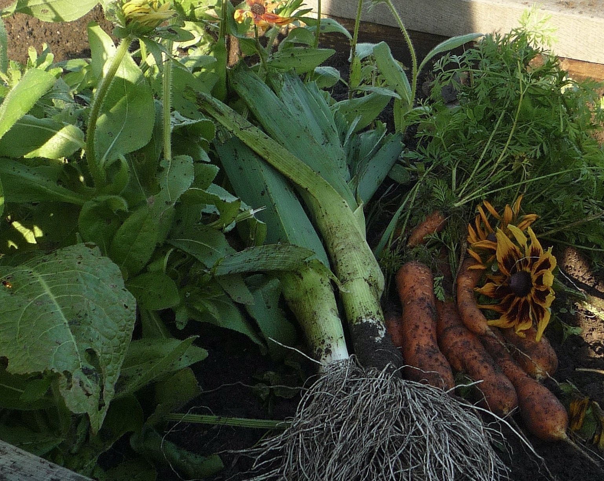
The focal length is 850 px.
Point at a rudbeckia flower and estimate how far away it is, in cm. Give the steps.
Pixel: (520, 282)
Endpoints: (519, 229), (522, 334)
Span in the image = √((522 - 519)² + (334 - 229)²) = 105 px
Real span ≈ 11.5 cm
Distance = focal length · real span / span in the image = 850 · 11.5 / 105 = 93.1 cm
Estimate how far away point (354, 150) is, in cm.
105.3
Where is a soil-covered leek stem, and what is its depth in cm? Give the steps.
Pixel: (333, 232)
Endpoints: (200, 92), (400, 363)
Span in the image = √((400 - 200)² + (363 - 92)²) = 337 px
Real span ≈ 36.7 cm
Distance = focal length · real span / span in the image = 850 · 36.7 / 337 = 92.6 cm
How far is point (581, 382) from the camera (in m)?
0.915
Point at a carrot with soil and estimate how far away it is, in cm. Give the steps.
Pixel: (420, 327)
Endpoints: (409, 262), (431, 384)
Span in the image = √((431 - 409)² + (384 - 262)²) = 124 px
Real span ≈ 13.6 cm
Distance = focal length · real span / span in the image = 850 · 13.6 / 124 = 93.2 cm
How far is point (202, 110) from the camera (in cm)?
93.1
